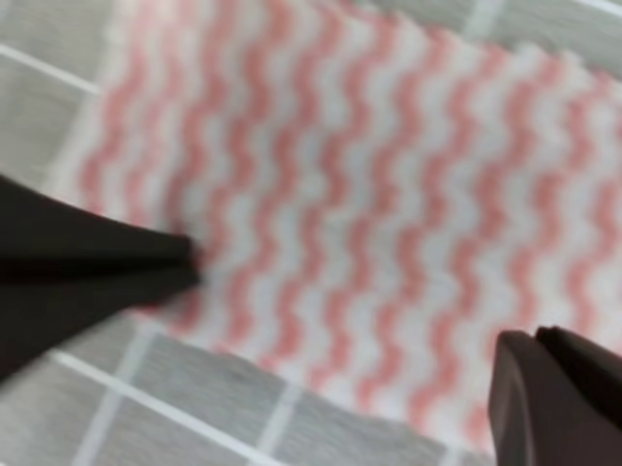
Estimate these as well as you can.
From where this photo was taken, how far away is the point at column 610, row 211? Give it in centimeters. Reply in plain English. The point at column 610, row 211 has a depth from the camera of 16.0 centimeters.
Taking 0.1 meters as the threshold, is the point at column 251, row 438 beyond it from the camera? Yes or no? yes
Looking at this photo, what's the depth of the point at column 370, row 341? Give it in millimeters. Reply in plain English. The point at column 370, row 341 lies at roughly 167 millimeters from the camera.
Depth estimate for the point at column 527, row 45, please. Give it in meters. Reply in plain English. From the viewpoint of this photo, the point at column 527, row 45 is 0.165 meters away.
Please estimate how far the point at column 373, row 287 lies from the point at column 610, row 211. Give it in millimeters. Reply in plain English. Straight-line distance, the point at column 373, row 287 to the point at column 610, row 211: 66 millimeters.
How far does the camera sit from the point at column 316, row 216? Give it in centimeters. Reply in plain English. Looking through the camera, the point at column 316, row 216 is about 16.9 centimeters away.
